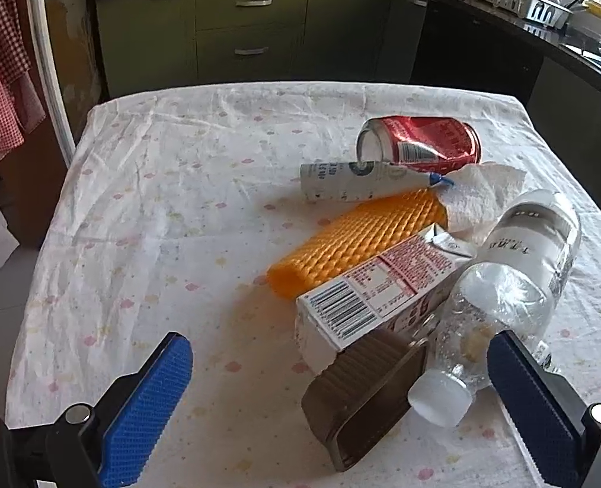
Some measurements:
(1) Can you tell how far the milk carton at pixel x=379, y=301 is from the camera? Use a full sentence.
Solution: The z-distance from the camera to the milk carton at pixel x=379, y=301 is 187 millimetres.
(2) Measure the table at pixel x=172, y=203 to the milk carton at pixel x=379, y=301, straight line. Use a full sentence.
Solution: Measured point to point, the table at pixel x=172, y=203 and the milk carton at pixel x=379, y=301 are 204 millimetres apart.
(3) Does the camera see the white tube at pixel x=361, y=182 at a greater distance than the brown ridged cup at pixel x=364, y=395? True or false?
Solution: true
(4) How far away from the viewer does the crumpled tissue at pixel x=483, y=200 sit? Use a full sentence.
Solution: The range from the camera to the crumpled tissue at pixel x=483, y=200 is 266 millimetres.
(5) How much distance separates the camera from point x=440, y=475? Use a full sentence.
Solution: Point x=440, y=475 appears at a camera distance of 168 millimetres.
(6) For this image, is the red can at pixel x=421, y=139 less than 200 millimetres away from the camera? True or false?
Solution: false
(7) I want the depth gap: how far behind point x=278, y=442 is the table at pixel x=172, y=203? Use a full sentence.
Solution: Subtracting the depth of point x=278, y=442 from that of the table at pixel x=172, y=203 gives 122 millimetres.
